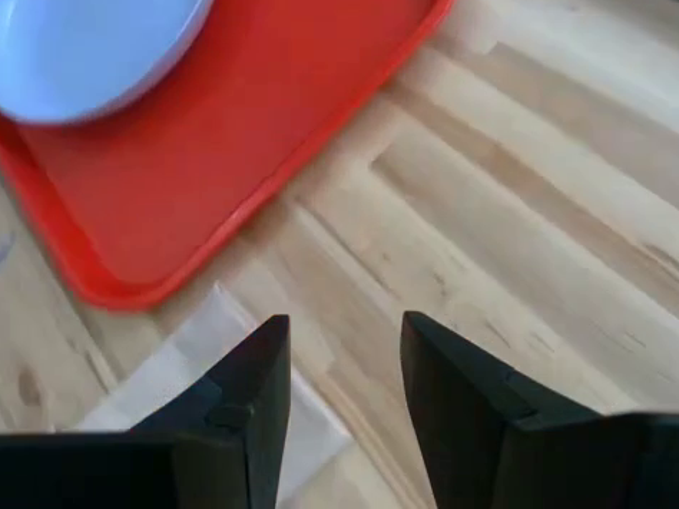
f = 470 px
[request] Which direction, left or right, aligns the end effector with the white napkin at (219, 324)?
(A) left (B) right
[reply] A
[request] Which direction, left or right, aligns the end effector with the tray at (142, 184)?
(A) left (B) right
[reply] A
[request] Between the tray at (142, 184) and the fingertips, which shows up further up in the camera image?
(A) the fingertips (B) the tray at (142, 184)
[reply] B
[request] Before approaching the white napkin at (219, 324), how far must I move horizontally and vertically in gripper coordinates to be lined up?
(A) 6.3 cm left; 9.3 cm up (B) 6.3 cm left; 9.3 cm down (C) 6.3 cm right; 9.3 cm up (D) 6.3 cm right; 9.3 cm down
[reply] B
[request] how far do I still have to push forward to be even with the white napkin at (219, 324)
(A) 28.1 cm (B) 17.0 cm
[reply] B
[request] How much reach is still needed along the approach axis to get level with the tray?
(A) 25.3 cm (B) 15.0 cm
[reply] A
